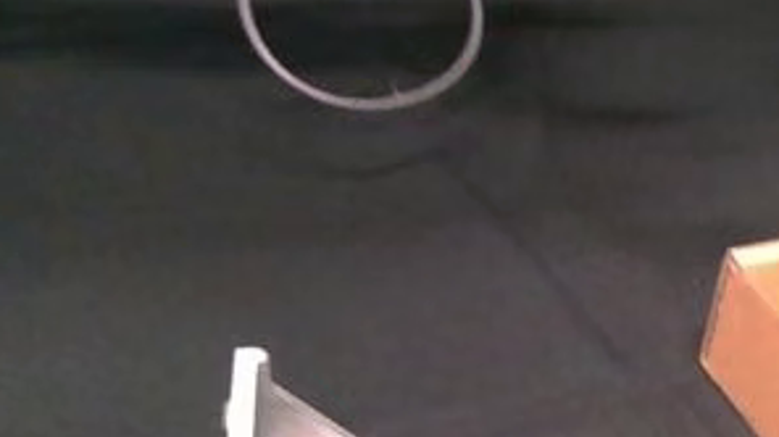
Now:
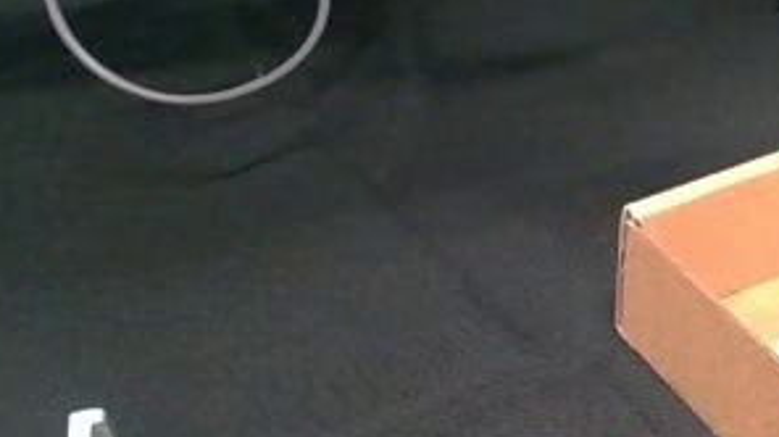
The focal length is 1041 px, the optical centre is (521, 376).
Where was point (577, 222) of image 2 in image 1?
[671, 263]
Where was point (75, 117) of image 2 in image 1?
[226, 102]
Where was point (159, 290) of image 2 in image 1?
[292, 265]
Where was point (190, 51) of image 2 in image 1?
[333, 60]
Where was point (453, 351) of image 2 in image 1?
[552, 358]
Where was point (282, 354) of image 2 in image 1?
[400, 337]
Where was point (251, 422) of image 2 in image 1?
[368, 391]
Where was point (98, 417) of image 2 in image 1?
[262, 356]
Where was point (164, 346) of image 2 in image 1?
[295, 314]
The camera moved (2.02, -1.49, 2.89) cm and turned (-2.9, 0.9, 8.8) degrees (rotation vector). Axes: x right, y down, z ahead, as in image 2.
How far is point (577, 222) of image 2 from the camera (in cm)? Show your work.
In image 1: (671, 263)
Lens distortion: small
Corrected for the turn = (671, 263) rotated by (2.9, -0.9, -8.8) degrees = (632, 189)
Shift in x = 632 - 577 = 55 px
Pixels from centre = 632 - 521 = 111 px
Depth = (focal length * move right - pixels from centre * move ahead) / shift = (1041 * 2.02 - 111 * 2.89) / 55 = (2102.82 - 320.79) / 55 = 1782.03 / 55 = 32.4 cm
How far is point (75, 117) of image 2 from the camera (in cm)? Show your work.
In image 1: (226, 102)
Lens distortion: small
Corrected for the turn = (226, 102) rotated by (2.9, -0.9, -8.8) degrees = (161, 94)
Shift in x = 161 - 75 = 86 px
Pixels from centre = 161 - 521 = -360 px
Depth = (focal length * move right - pixels from centre * move ahead) / shift = (1041 * 2.02 - (-360) * 2.89) / 86 = (2102.82 - (-1040.4)) / 86 = 3143.22 / 86 = 36.5 cm
